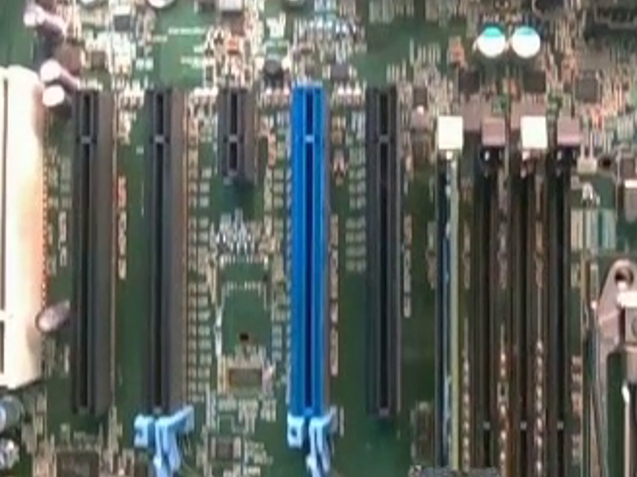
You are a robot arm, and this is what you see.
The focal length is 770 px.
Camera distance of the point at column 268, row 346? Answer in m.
about 0.222 m
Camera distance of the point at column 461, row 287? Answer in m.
about 0.213 m
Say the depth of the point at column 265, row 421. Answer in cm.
about 22.3 cm
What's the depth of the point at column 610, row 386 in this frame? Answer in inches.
about 8.1 in
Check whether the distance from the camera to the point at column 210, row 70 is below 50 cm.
yes
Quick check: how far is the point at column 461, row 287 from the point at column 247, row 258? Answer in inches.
about 2.4 in
